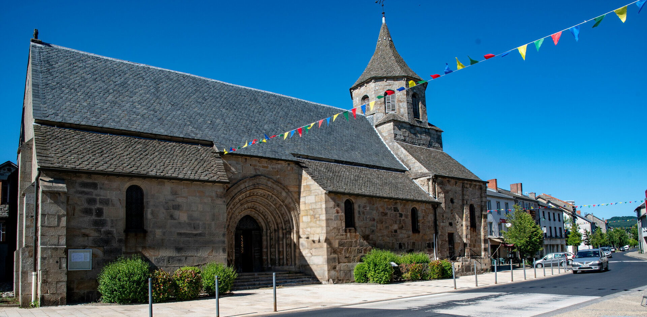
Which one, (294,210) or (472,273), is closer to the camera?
(294,210)

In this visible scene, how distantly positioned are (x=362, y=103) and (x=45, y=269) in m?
20.4

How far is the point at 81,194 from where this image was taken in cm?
1370

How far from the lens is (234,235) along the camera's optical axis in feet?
62.8

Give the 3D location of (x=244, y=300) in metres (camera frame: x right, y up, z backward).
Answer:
(-2.21, -3.95, -13.33)

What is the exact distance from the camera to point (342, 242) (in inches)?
767

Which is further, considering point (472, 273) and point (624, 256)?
point (624, 256)

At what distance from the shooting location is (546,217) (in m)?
58.1

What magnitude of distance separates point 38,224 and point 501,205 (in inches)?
1686

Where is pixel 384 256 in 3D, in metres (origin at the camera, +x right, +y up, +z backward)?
(2.44, -3.89, -18.94)

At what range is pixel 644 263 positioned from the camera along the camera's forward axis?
33.1 m

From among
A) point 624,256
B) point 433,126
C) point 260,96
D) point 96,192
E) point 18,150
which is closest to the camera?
point 96,192

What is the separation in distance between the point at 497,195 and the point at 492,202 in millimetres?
992

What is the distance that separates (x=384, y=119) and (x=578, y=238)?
4367cm

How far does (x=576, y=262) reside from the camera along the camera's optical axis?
74.6ft

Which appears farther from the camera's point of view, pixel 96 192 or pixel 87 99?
pixel 87 99

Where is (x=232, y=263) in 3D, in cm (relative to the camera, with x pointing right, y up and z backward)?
(-357, -413, -1878)

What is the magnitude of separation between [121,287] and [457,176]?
18.6 metres

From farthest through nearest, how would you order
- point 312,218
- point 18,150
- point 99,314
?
point 312,218
point 18,150
point 99,314

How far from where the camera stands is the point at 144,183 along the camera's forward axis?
586 inches

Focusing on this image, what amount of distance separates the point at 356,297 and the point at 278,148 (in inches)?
327

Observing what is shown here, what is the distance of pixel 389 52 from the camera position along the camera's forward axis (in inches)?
1185

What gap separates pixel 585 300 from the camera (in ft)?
37.9
